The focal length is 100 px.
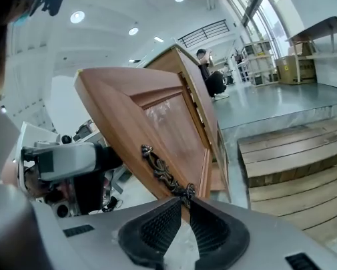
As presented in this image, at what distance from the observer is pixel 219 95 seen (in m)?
1.79

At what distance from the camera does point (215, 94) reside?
1857mm

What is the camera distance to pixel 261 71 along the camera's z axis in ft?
4.34

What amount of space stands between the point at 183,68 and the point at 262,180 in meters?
0.56

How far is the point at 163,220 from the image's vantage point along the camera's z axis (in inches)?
2.78

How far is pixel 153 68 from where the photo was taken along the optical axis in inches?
11.12

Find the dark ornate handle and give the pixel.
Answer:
(162, 171)

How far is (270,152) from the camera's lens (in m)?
0.37

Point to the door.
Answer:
(166,118)

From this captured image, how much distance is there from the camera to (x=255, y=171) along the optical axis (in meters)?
0.34

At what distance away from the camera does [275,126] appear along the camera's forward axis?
0.46 meters

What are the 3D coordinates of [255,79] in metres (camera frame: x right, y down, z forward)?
(1.702, -1.215, 1.469)

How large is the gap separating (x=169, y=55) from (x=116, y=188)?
1401mm

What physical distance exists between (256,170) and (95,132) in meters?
1.56

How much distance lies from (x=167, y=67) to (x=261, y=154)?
1.955 feet

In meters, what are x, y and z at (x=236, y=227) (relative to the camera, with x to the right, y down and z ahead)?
(0.040, 0.057, 0.038)
